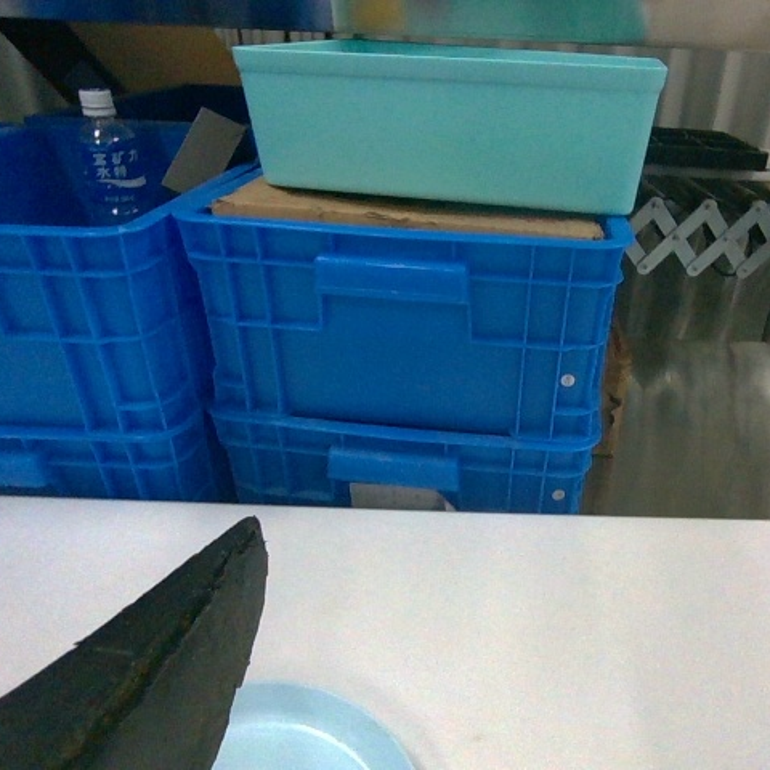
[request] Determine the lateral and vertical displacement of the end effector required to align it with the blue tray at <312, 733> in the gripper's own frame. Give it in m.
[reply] Move the gripper 0.09 m to the left and 0.25 m down.
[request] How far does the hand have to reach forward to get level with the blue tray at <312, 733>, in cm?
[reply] 12 cm ahead.
